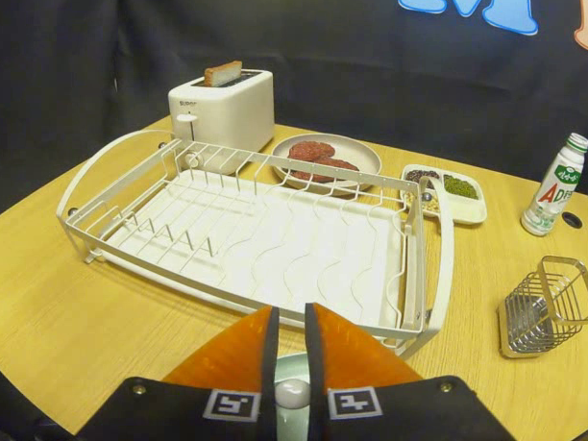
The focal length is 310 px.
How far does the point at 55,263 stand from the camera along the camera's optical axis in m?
0.341

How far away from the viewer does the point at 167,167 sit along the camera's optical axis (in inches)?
19.91

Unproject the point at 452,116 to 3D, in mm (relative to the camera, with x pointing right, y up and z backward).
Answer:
(384, 277, -652)

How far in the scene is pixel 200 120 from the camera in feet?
1.440

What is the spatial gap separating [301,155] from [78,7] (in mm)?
791

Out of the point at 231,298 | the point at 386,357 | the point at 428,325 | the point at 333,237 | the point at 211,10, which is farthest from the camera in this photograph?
the point at 211,10

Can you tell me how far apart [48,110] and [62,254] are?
1.913 feet

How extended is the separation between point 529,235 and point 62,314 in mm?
684

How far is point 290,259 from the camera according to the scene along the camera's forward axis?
368 mm

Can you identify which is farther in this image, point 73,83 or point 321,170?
point 73,83

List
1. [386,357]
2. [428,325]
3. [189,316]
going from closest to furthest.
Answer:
[386,357]
[428,325]
[189,316]

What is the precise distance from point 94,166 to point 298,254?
48.0 cm

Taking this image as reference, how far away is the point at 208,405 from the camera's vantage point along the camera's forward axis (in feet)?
0.223

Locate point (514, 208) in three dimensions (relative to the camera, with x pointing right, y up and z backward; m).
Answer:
(0.414, 0.011, -0.489)

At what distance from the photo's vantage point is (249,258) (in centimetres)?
36.8

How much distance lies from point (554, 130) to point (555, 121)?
0.027m

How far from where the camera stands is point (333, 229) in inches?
16.21

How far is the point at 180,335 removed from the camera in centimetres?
28.3

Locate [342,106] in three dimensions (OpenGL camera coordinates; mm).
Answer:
(121, 321, -722)

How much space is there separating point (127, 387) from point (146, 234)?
354 millimetres

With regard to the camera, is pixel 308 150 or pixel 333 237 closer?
pixel 333 237

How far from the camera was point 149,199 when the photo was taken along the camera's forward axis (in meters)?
0.457
